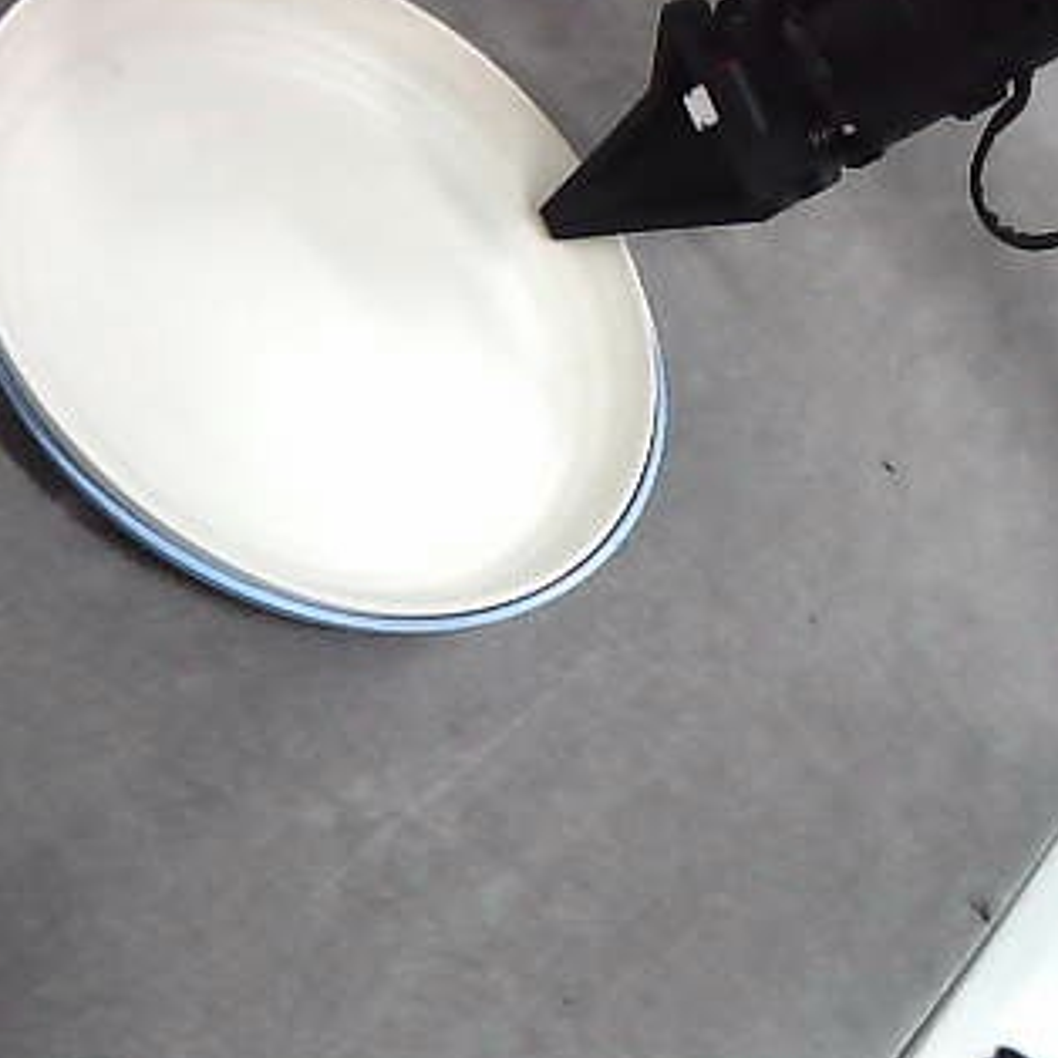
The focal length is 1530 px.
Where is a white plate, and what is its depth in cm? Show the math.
Pixel: (284, 311)
Opposite edges: (17, 5), (584, 572)
Size in pixels = sqrt((584 - 17)^2 + (572 - 5)^2) = 802 px
Real size ≈ 21.1 cm
Distance = focal length * real size / size in pixels = 1530 * 21.1 / 802 = 40.3 cm
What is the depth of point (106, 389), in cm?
39.7
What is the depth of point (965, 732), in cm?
50.9
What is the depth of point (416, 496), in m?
0.438
